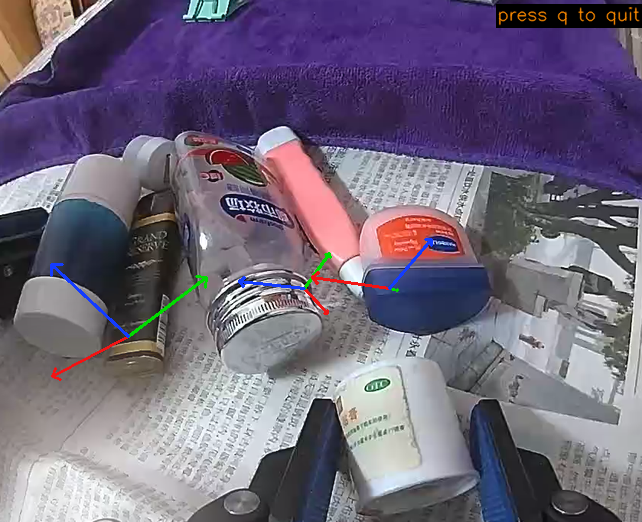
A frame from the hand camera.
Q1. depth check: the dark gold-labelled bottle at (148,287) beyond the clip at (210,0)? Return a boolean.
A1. false

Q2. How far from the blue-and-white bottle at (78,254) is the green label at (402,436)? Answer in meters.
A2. roughly 0.123 metres

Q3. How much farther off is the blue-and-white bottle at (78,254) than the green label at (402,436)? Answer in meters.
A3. roughly 0.056 metres

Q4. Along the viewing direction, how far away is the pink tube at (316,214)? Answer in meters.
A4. roughly 0.156 metres

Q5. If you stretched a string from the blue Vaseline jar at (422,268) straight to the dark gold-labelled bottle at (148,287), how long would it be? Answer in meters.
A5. roughly 0.095 metres

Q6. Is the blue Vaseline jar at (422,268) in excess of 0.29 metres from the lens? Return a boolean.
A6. false

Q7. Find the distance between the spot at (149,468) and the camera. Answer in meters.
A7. roughly 0.127 metres

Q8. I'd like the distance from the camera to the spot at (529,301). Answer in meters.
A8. roughly 0.132 metres

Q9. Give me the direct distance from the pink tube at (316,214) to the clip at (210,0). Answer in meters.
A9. roughly 0.219 metres

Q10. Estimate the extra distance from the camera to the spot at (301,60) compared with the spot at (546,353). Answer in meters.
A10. roughly 0.105 metres

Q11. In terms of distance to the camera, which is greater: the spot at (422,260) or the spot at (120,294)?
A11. the spot at (120,294)

